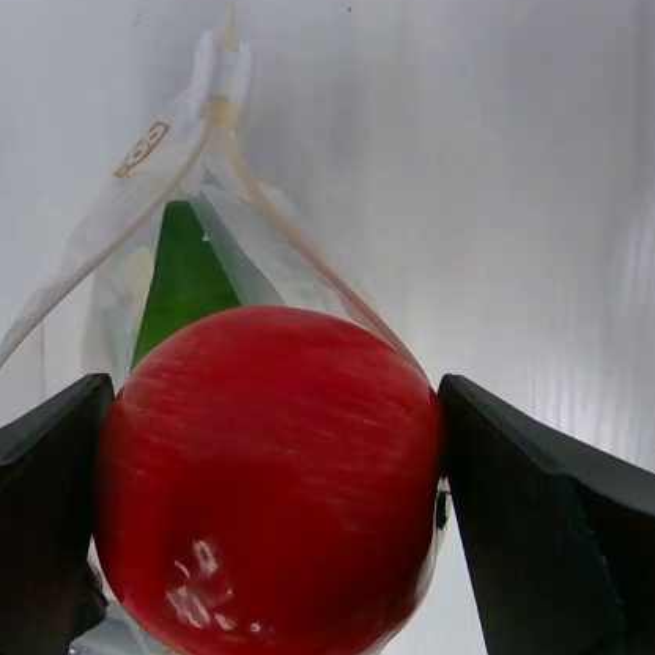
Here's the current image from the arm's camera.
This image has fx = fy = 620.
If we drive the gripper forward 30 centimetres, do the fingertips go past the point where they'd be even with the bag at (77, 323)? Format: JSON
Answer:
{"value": true}
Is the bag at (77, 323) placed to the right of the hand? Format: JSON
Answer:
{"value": false}
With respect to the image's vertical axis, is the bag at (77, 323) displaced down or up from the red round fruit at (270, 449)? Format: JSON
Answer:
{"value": "up"}
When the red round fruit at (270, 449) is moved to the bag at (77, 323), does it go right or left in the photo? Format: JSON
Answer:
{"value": "left"}
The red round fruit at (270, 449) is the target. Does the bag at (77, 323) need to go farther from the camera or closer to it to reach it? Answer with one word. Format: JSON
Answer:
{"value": "closer"}
